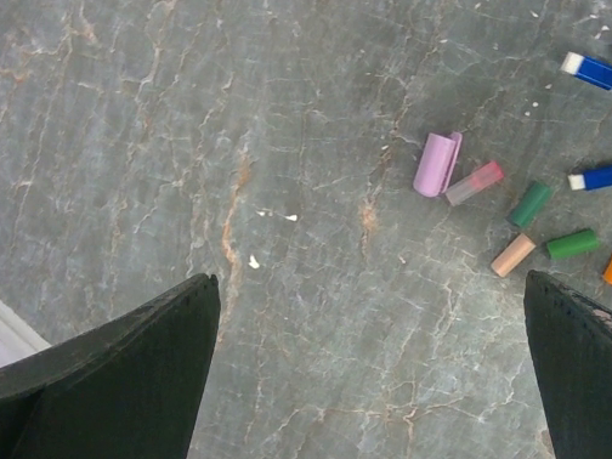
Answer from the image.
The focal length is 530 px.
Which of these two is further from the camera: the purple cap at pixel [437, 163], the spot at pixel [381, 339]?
spot at pixel [381, 339]

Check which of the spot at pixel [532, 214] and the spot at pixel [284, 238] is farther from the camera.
spot at pixel [284, 238]

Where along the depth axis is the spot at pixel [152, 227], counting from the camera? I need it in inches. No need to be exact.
17

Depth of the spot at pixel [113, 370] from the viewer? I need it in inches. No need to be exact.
4

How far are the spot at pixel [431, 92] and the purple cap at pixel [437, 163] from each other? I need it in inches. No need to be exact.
2

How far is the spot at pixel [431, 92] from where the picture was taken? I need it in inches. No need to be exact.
13

